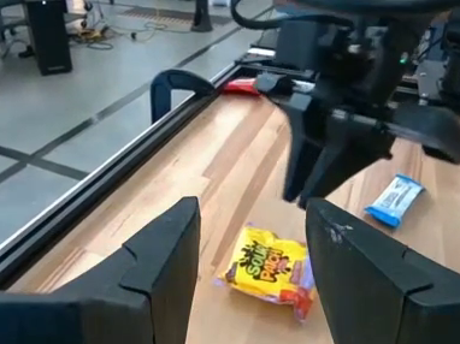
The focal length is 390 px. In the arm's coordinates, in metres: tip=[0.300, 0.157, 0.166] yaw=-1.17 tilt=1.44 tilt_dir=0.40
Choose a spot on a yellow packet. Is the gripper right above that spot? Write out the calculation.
Yellow packet: pixel (269, 272)
Going straight down, the gripper lands: below the image
Error right in the image ≈ 0.026 m
Error up in the image ≈ 0.133 m
Image right, in the arm's axes = (cos(yaw), sin(yaw)) = (cos(-1.17), sin(-1.17)) = (0.390, -0.921)
Image up, in the arm's axes = (-sin(yaw), cos(yaw)) = (0.921, 0.390)
Move = error right * image right + error up * image up = 0.026 * (0.390, -0.921) + 0.133 * (0.921, 0.390) = (0.133, 0.028) m
New position = tip + move = (0.300, 0.157) + (0.133, 0.028) = (0.433, 0.185) m
Length of the move = sqrt(0.133^2 + 0.028^2) = 0.136 m
Lined up (within 0.02 m)? 0.136 >= 0.02, so no
